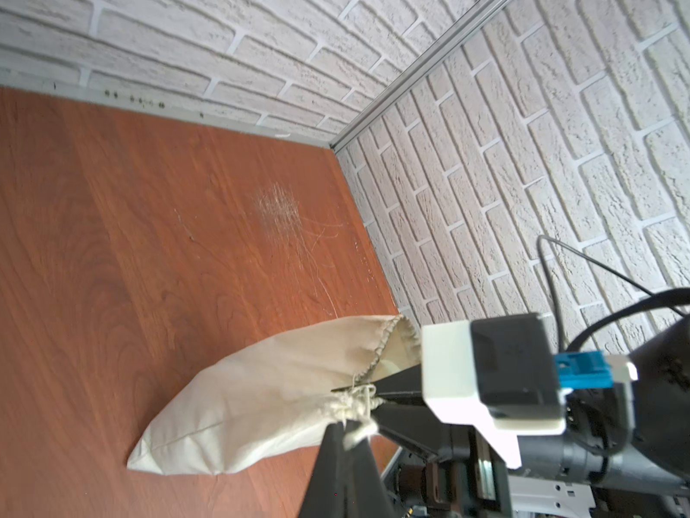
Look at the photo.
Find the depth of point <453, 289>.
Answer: 75 centimeters
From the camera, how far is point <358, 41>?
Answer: 58 centimeters
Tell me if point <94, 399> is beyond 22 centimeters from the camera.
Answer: yes
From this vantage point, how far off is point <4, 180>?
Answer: 32 centimeters
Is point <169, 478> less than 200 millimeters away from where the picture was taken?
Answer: no
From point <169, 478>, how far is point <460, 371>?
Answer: 39 centimeters
